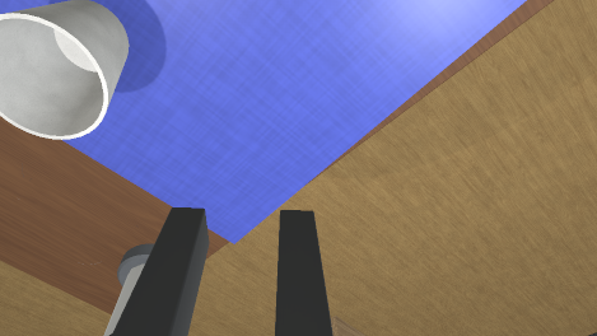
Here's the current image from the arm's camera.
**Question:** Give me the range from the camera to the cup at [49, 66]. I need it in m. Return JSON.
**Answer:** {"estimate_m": 0.323}

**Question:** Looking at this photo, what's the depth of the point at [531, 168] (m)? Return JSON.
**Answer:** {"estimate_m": 1.559}

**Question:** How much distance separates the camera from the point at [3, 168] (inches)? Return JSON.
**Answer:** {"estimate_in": 16.1}

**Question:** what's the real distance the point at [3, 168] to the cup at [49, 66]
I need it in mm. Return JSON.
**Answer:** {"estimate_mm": 159}

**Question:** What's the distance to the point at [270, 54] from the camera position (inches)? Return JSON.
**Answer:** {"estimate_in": 13.8}

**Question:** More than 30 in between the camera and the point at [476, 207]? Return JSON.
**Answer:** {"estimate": true}

